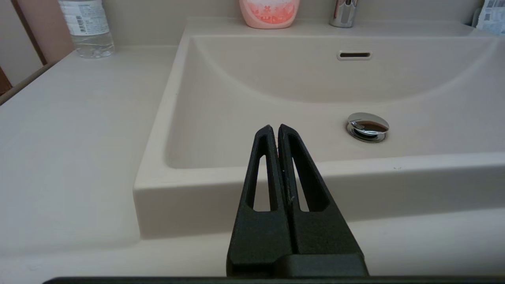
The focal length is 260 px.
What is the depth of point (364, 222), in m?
0.214
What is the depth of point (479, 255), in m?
0.197
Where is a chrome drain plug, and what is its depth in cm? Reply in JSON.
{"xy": [367, 126], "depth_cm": 41.6}
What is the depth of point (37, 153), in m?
0.264
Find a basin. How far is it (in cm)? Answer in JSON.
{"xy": [276, 98], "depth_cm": 46.9}
